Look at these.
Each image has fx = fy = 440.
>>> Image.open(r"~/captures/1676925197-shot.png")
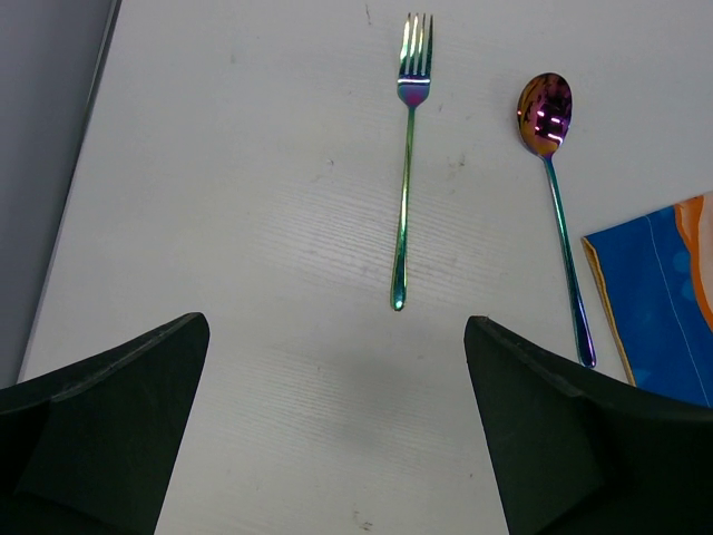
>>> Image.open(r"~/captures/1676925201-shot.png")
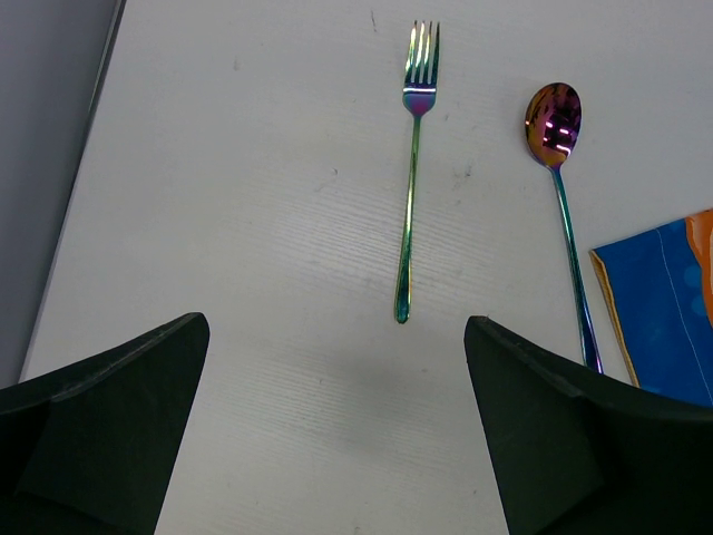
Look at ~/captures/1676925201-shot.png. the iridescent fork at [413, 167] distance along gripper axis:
17.8 centimetres
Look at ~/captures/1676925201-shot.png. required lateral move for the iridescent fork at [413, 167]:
right
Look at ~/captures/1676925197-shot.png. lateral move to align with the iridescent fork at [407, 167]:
4.5 centimetres right
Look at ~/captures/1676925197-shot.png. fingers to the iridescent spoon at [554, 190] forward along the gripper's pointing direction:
16.4 centimetres
